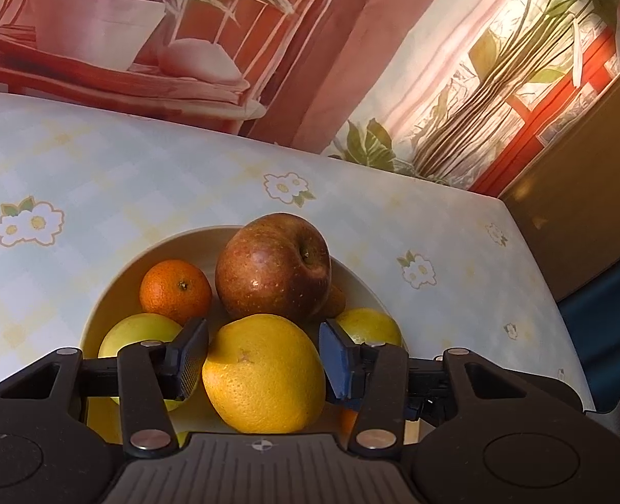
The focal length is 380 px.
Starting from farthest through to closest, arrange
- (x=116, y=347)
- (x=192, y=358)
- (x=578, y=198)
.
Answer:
1. (x=578, y=198)
2. (x=116, y=347)
3. (x=192, y=358)

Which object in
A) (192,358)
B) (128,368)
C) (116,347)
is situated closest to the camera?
(128,368)

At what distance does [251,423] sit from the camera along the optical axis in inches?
5.90

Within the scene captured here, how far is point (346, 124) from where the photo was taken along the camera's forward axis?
48.8 centimetres

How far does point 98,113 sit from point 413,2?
13.24 inches

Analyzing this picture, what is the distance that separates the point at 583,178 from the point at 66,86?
0.82 m

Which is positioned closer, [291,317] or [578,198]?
[291,317]

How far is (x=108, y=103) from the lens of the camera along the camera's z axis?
1.138ft

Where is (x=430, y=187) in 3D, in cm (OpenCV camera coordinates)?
(14.7, -7.6, 44.8)

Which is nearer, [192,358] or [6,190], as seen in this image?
[192,358]

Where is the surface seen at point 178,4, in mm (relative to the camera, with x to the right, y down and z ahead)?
(-115, -229, 286)

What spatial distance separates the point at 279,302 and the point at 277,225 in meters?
0.04

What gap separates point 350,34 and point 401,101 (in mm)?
130

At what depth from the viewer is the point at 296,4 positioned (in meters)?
0.32

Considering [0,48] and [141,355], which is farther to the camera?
[0,48]

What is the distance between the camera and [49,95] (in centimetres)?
31.9

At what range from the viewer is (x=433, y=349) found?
11.53 inches

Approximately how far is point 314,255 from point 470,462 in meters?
0.16

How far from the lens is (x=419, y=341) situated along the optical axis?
0.29 m

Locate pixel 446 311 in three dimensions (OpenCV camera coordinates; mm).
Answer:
(123, 53, 327)

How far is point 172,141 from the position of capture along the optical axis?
283mm

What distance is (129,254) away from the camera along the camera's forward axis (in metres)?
0.21

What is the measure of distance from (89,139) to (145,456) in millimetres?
256
